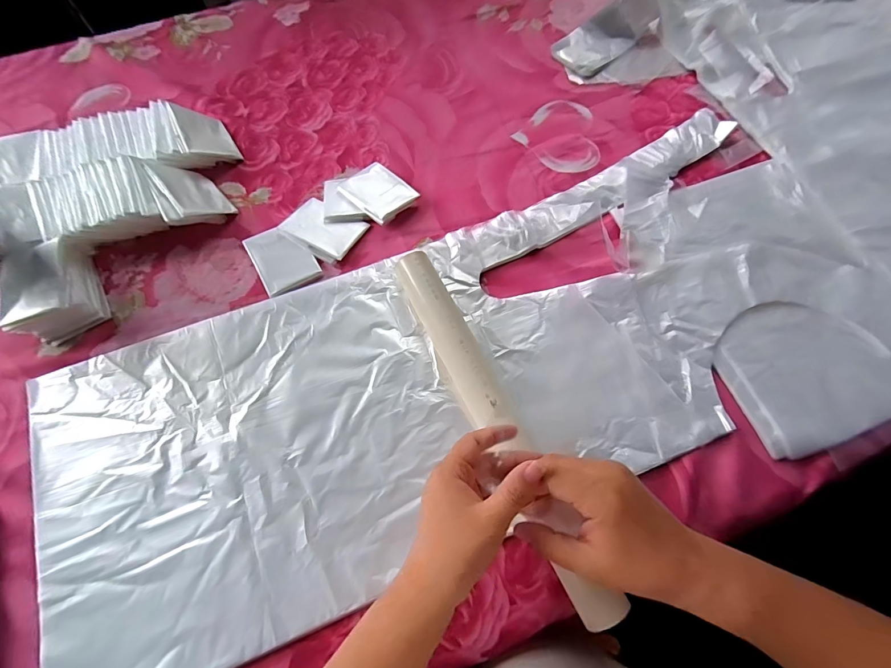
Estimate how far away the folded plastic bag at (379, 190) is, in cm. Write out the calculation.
Endpoints: (337, 189), (419, 196)
Real size ≈ 10.2 cm
Size in pixels = √((419 - 337)² + (196 - 189)²) = 82 px
Focal length ≈ 390 px
Distance from the camera = focal length × real size / size in pixels = 390 × 10.2 / 82 = 48.5 cm
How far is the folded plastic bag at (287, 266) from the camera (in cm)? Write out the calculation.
Endpoints: (269, 230), (298, 288)
Real size ≈ 7.5 cm
Size in pixels = √((298 - 269)² + (288 - 230)²) = 65 px
Distance from the camera = focal length × real size / size in pixels = 390 × 7.5 / 65 = 45.0 cm
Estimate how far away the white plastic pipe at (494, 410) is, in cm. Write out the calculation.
Endpoints: (401, 255), (614, 626)
Real size ≈ 40.0 cm
Size in pixels = √((614 - 401)² + (626 - 255)²) = 428 px
Distance from the camera = focal length × real size / size in pixels = 390 × 40.0 / 428 = 36.4 cm
